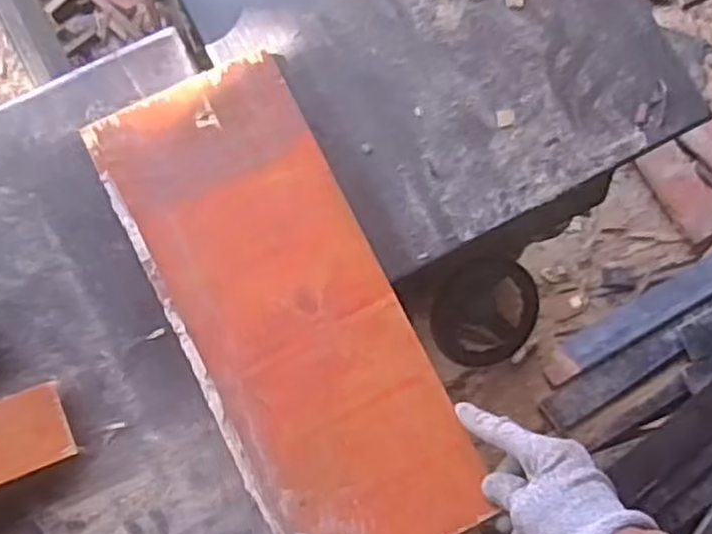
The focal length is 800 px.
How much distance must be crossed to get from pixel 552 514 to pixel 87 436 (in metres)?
0.38

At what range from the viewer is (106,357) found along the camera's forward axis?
678 millimetres

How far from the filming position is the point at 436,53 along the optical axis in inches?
29.43

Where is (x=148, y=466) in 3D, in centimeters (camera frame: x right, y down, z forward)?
(-17.4, 16.7, 66.5)

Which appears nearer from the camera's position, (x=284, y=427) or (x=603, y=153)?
(x=284, y=427)

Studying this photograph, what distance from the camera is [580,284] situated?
58.67 inches

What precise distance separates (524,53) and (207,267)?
1.149 feet

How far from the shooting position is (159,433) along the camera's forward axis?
2.199ft

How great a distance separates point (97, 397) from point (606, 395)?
0.99 m

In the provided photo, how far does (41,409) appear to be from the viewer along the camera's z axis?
64.9 cm

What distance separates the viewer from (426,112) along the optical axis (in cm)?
73.3

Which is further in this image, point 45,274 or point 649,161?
point 649,161

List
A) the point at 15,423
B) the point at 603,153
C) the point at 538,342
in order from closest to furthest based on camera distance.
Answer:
the point at 15,423 → the point at 603,153 → the point at 538,342

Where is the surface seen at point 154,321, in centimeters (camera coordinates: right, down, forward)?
(-17.3, 4.7, 68.5)

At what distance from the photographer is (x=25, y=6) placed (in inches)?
30.75

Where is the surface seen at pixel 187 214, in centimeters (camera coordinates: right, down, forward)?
(-14.5, -4.5, 69.1)

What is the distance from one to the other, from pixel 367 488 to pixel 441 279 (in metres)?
0.26

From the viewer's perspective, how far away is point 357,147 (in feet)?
2.38

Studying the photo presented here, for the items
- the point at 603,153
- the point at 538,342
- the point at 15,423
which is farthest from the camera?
the point at 538,342

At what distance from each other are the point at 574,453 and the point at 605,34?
396 millimetres

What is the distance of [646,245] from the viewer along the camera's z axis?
1510 millimetres

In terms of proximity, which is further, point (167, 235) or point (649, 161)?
point (649, 161)

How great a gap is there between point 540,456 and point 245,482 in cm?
23.9
